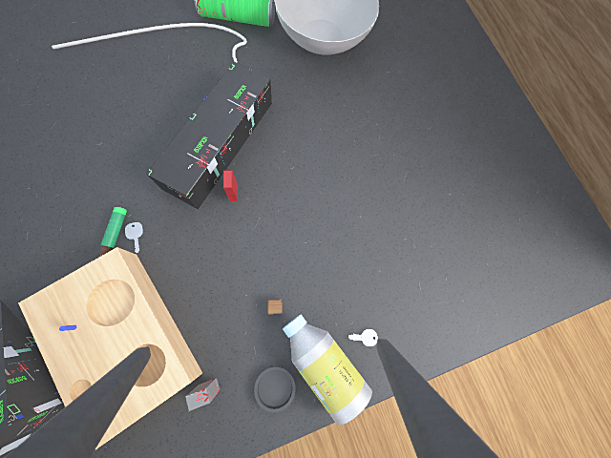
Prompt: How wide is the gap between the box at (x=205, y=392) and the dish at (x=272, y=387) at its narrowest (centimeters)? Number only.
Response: 4.5

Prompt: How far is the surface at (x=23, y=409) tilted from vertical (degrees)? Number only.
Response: 0

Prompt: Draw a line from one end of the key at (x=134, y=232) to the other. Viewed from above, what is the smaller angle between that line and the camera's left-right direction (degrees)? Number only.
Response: 74

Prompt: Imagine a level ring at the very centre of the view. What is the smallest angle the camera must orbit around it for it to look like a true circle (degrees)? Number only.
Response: 16

